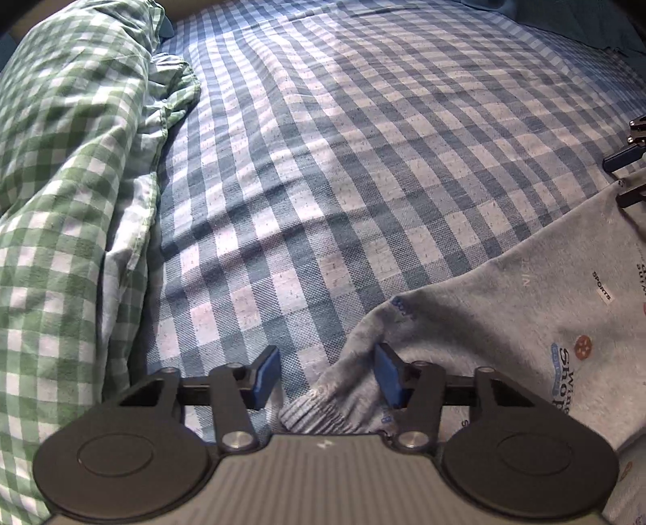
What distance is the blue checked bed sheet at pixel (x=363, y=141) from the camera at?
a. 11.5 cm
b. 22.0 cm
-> b.
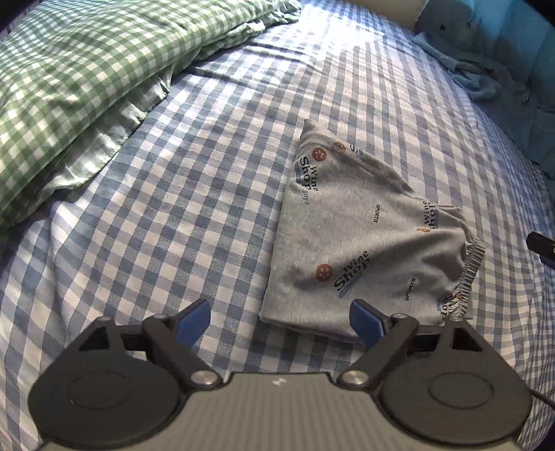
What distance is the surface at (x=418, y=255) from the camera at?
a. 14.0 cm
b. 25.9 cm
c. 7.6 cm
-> b.
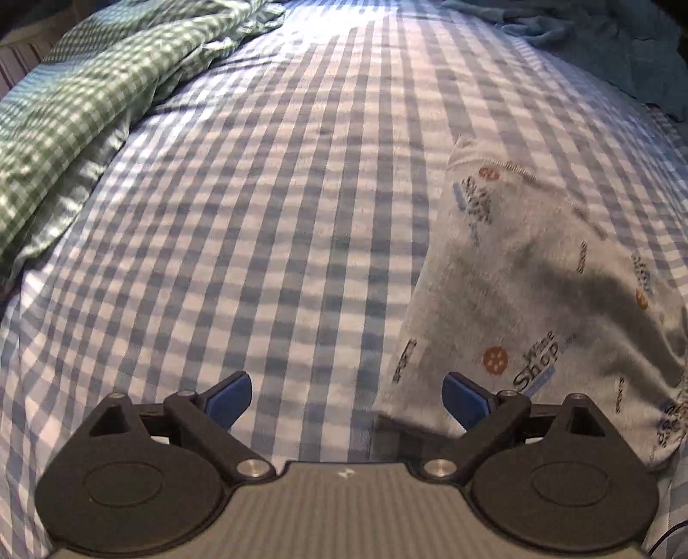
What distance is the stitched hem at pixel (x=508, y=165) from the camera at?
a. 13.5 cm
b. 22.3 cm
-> b.
